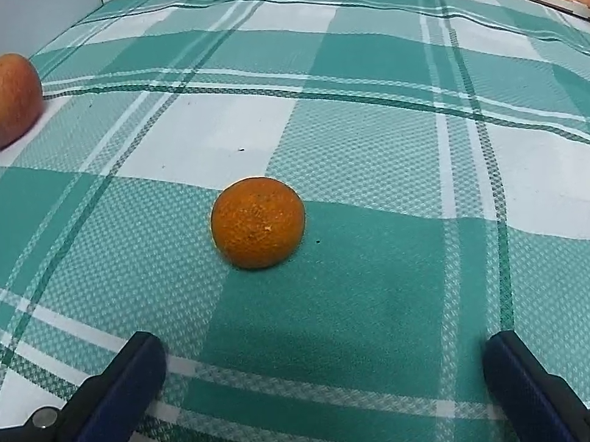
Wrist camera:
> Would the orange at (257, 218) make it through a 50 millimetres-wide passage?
yes
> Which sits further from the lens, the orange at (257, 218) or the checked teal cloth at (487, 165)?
the checked teal cloth
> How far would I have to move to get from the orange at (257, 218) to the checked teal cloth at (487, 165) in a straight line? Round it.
11 centimetres
